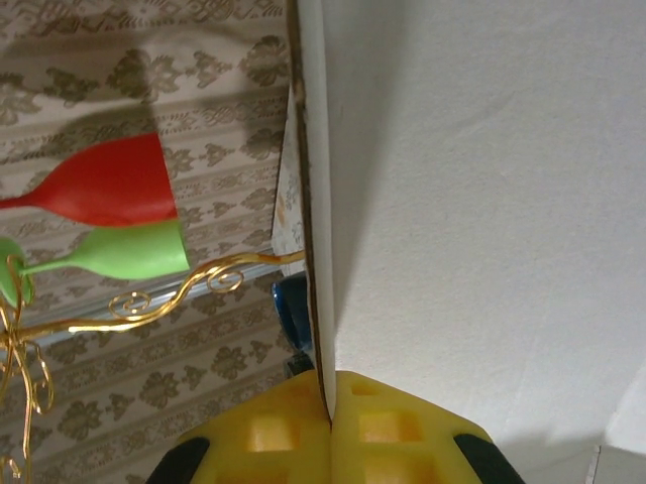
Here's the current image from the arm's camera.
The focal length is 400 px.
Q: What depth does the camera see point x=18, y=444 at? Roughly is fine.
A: About 66cm.
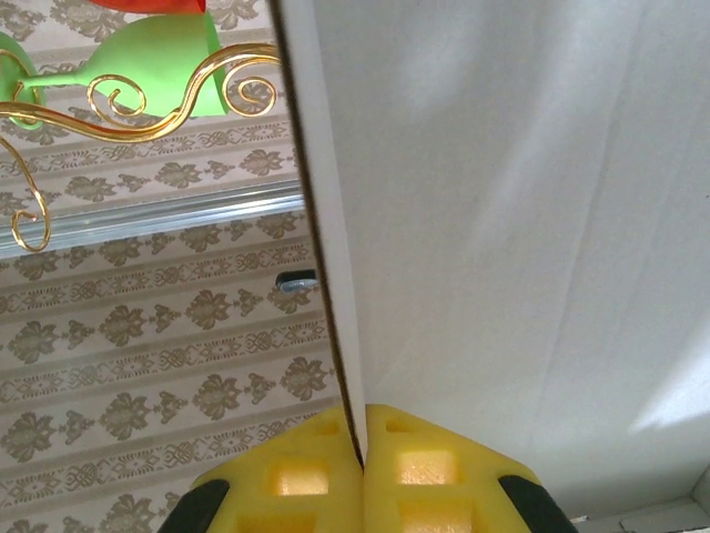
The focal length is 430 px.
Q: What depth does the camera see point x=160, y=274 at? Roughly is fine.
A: About 73cm.
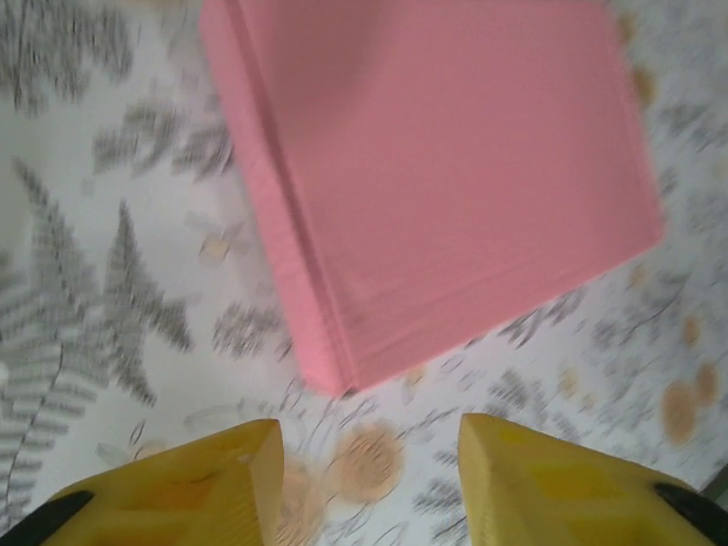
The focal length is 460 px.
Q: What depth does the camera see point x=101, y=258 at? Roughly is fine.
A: About 14cm.
